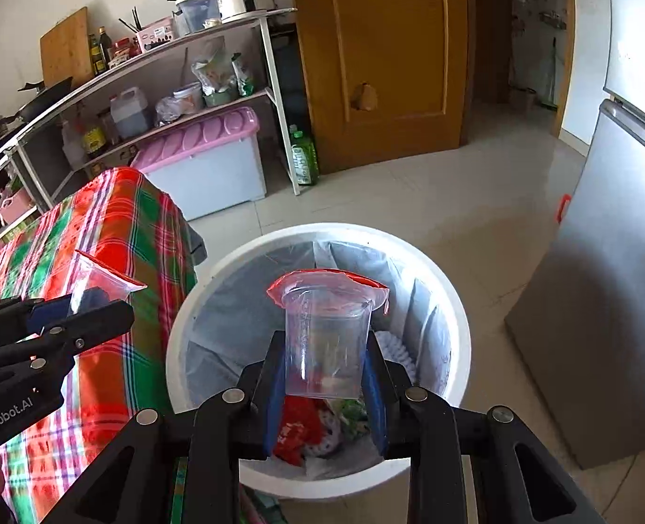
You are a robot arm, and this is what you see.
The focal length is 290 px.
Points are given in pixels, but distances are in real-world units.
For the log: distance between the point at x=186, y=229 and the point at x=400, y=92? 103.9 cm
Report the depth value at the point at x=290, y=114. 110.8 cm
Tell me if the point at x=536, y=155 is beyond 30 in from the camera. yes
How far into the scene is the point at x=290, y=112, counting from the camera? 110.5 cm
